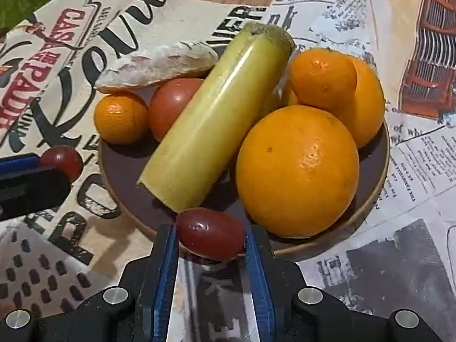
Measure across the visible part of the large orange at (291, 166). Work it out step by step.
True size ≈ 5.8 cm
Endpoints: (246, 136), (349, 205)
Size in pixels = √((349 - 246)² + (205 - 136)²) = 124 px
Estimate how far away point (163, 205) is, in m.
0.183
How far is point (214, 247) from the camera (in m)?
0.117
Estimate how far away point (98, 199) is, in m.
0.204
